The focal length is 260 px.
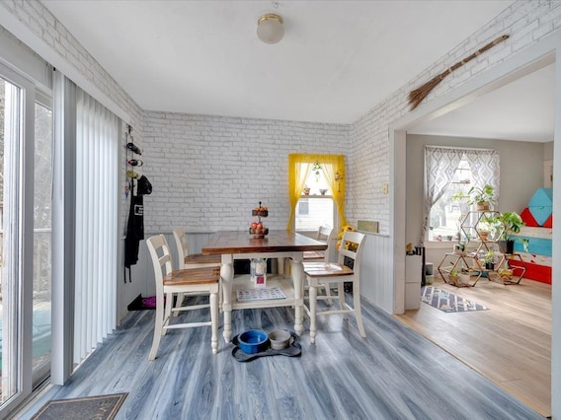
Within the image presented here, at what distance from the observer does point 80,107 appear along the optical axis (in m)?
2.09

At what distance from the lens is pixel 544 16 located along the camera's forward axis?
158 centimetres

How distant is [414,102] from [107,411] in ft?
11.7

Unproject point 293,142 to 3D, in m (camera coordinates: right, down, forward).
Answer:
(0.20, -1.05, 4.04)

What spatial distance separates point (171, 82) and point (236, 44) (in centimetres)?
105

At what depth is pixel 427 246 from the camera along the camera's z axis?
4.78 metres

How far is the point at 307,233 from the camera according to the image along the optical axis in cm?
411

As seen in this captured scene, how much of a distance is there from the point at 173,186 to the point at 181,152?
0.51 metres

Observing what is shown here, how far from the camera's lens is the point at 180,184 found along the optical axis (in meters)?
3.72

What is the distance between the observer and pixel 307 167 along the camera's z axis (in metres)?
4.07

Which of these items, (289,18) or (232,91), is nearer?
(289,18)

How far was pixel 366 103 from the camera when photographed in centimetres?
336

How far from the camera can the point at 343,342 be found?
2.37 meters

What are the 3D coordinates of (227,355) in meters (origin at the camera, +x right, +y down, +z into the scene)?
(-0.44, 1.20, 2.14)

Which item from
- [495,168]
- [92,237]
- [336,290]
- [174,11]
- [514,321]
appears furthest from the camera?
[495,168]

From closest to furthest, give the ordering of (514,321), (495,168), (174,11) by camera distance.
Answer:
1. (174,11)
2. (514,321)
3. (495,168)

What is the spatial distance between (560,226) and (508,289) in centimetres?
349

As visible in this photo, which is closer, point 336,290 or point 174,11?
point 174,11

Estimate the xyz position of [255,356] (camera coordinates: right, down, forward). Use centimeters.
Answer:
(-20, 118, 210)

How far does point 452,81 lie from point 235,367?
2960 millimetres

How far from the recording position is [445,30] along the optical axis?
78.2 inches

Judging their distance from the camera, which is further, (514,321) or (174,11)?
(514,321)

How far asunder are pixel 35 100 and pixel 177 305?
2131mm
